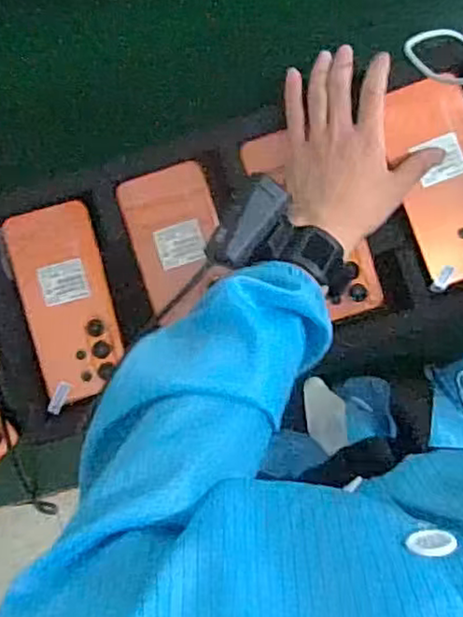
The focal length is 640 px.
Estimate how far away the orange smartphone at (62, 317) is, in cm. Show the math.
Edges: (40, 209), (94, 395)
True span across the line of sight: about 16.9 cm
Span in the image = sqrt((94 - 40)^2 + (395 - 209)^2) = 194 px
Distance = focal length * true span / span in the image = 640 * 16.9 / 194 = 55.8 cm
